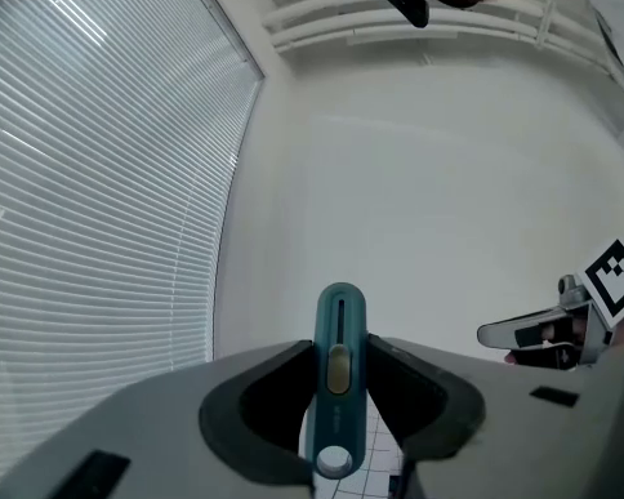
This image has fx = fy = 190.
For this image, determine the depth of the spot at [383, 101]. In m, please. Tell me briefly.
The spot at [383, 101] appears at a camera distance of 0.954 m.
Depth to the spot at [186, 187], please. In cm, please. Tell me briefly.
Along the camera's viewing axis, the spot at [186, 187] is 60.3 cm out.
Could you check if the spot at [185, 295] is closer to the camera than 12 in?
No.
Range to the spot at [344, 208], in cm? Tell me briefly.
The z-distance from the camera to the spot at [344, 208] is 88.6 cm.
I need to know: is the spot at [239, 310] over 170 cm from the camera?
No.
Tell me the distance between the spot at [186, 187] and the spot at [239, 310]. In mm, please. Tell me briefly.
From the spot at [186, 187] to the spot at [239, 310] it is 510 mm.
